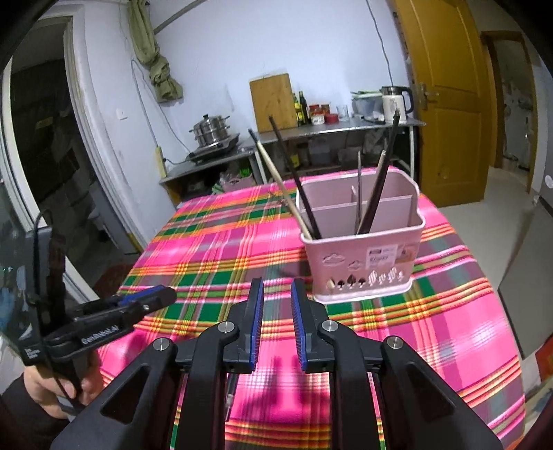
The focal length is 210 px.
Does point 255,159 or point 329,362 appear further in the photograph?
point 255,159

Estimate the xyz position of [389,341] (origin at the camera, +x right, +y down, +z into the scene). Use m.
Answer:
(0.044, 0.042, 0.066)

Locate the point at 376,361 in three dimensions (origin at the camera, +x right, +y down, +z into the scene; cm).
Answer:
(3.8, 4.8, 6.3)

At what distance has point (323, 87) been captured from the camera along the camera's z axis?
1302mm

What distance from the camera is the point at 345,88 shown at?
4.189ft

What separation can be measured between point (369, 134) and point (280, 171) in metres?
0.750

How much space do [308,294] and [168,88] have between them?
6.017 ft

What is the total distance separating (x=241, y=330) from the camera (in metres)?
0.081

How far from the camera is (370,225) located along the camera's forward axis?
20.5cm

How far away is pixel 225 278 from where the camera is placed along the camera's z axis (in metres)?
0.373

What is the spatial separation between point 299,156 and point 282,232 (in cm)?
125.2

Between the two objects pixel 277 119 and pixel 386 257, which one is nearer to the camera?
pixel 386 257

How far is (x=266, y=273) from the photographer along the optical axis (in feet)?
1.176

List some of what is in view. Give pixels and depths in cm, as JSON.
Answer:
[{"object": "pink holder", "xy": [363, 263], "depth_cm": 23.4}]

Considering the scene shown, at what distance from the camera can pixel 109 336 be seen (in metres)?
0.106

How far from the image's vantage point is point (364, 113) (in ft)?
4.037

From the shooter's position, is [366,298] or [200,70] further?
[200,70]

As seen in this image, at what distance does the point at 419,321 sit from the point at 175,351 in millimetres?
273
